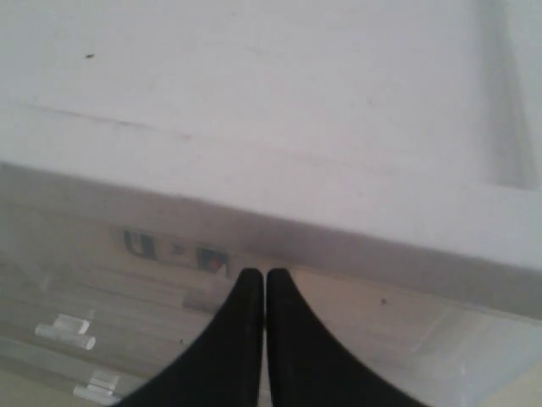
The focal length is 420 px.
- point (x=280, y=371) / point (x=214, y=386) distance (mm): 13
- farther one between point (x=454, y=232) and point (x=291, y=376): point (x=454, y=232)
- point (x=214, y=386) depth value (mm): 64
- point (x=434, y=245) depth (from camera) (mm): 99
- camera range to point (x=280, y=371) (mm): 72
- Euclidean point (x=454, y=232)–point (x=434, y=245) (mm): 6
